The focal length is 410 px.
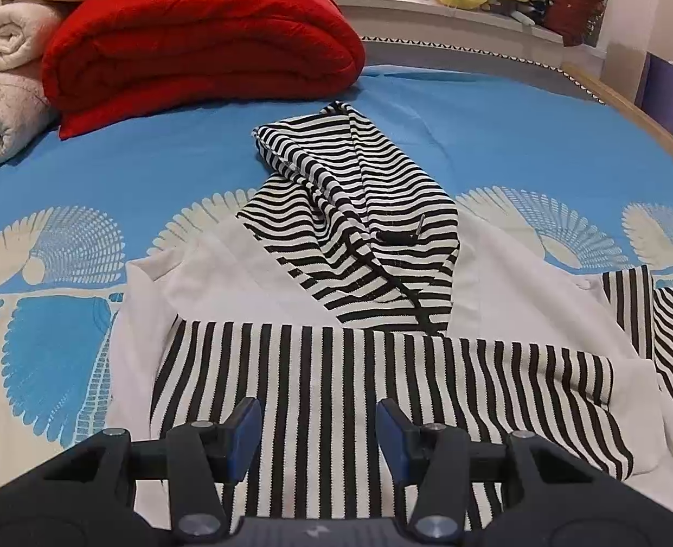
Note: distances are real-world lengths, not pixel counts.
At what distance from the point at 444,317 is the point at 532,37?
119.3 centimetres

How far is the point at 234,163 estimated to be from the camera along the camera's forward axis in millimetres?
511

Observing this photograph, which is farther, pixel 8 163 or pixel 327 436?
pixel 8 163

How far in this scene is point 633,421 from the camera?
0.851 feet

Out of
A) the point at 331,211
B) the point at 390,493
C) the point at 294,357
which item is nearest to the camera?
the point at 390,493

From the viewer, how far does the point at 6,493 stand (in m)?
0.05

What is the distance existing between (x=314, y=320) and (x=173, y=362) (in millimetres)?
117

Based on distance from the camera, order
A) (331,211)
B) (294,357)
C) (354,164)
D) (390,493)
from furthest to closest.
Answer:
1. (354,164)
2. (331,211)
3. (294,357)
4. (390,493)

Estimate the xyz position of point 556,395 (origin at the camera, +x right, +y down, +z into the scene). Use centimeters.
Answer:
(17.8, 9.3, 27.7)

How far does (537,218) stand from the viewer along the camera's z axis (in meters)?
0.46

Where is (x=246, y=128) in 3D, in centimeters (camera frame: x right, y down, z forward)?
(-13.7, -22.6, 58.5)

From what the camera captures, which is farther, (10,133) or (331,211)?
(10,133)

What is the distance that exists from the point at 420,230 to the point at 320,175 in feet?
0.39

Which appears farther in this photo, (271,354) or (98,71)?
(98,71)

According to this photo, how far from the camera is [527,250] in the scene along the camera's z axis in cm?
39.2

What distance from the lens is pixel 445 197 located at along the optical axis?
422 mm

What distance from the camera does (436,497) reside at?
0.212ft

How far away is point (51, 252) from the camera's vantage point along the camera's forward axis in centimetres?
38.2

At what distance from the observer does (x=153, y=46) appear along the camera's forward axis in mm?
522

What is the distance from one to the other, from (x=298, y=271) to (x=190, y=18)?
1.510 ft

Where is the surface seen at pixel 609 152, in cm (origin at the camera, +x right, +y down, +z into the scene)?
(54.7, -25.5, 64.8)

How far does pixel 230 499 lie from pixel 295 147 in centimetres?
36.0

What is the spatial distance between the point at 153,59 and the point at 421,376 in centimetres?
62.2
